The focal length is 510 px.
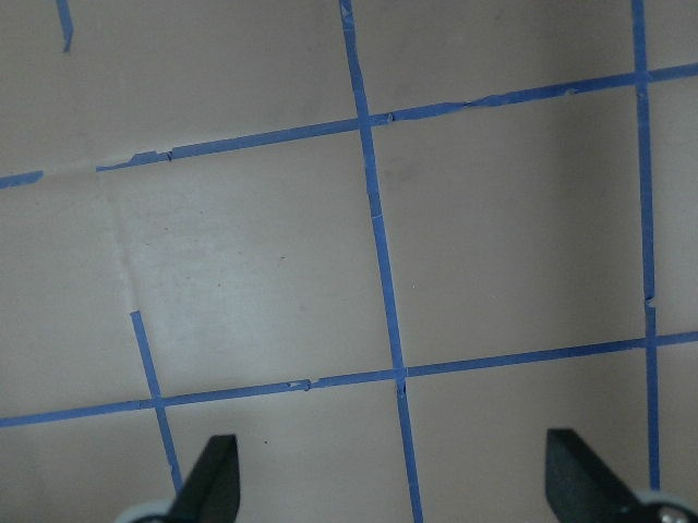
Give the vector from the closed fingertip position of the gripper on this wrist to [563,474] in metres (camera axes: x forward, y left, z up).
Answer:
(-0.027, -0.044, 0.001)

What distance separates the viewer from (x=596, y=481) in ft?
0.380

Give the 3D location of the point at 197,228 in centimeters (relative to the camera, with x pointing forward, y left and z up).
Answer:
(47.4, 14.3, 3.1)

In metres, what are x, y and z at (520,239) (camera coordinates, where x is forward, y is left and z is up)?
(0.462, -0.154, 0.020)

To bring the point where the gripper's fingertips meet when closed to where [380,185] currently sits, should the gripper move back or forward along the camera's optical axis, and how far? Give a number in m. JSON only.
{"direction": "forward", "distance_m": 0.297}

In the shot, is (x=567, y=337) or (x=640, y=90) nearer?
(x=640, y=90)

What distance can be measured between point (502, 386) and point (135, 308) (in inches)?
14.36

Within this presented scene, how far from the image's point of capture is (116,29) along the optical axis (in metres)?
0.439

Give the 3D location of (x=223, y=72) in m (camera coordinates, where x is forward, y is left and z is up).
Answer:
(0.443, 0.112, 0.165)

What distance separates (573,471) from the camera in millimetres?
127

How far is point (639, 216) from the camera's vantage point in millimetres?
452

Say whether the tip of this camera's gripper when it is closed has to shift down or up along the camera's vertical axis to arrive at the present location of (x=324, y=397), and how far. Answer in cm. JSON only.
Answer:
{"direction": "down", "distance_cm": 7.8}

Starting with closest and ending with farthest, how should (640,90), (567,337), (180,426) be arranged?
1. (640,90)
2. (567,337)
3. (180,426)

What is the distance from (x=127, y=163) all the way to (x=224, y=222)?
0.336ft

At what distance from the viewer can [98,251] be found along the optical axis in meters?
0.483

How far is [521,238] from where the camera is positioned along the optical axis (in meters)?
0.462

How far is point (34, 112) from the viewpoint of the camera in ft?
1.504

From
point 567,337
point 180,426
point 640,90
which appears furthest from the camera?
point 180,426

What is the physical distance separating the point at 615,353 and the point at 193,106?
17.81 inches

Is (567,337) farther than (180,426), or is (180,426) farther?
(180,426)

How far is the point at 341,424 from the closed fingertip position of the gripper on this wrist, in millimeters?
367

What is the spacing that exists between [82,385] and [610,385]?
524 mm

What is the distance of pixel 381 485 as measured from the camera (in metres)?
0.524

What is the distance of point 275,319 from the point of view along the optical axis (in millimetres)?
490

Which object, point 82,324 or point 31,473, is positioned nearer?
point 82,324

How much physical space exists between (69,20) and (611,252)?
523 mm

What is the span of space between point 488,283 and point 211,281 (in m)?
0.261
